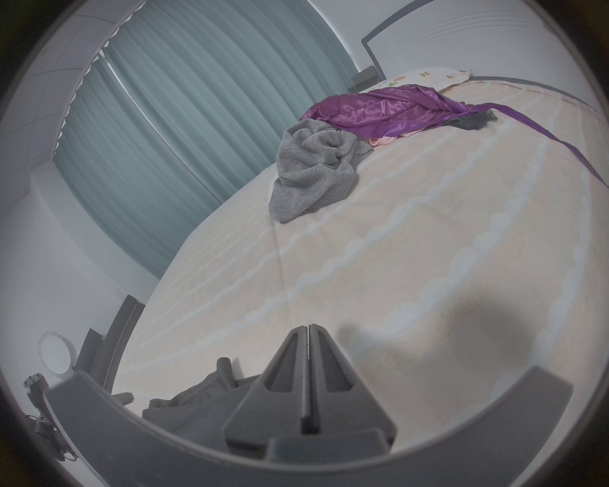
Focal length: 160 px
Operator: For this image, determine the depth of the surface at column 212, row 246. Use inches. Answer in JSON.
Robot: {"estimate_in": 18.6}
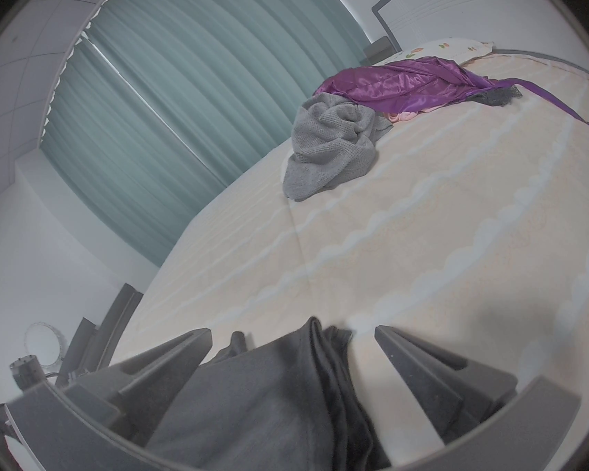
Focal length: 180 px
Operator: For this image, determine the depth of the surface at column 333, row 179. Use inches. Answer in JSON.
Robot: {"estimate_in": 9.7}
